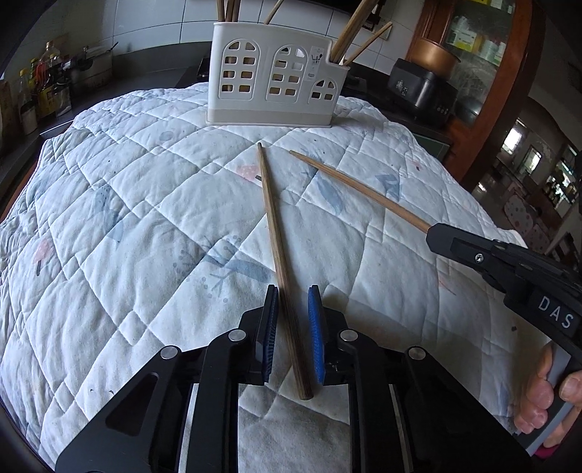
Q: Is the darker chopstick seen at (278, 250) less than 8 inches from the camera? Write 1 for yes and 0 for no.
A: 1
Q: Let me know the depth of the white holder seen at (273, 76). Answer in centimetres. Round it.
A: Roughly 23 centimetres from the viewpoint.
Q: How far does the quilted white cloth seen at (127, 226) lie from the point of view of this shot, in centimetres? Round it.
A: Approximately 14 centimetres.
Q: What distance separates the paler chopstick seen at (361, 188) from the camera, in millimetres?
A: Approximately 212 millimetres.
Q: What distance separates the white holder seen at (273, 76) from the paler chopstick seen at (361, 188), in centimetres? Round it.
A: ~18 centimetres
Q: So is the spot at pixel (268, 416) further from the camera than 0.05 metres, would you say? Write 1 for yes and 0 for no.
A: 1
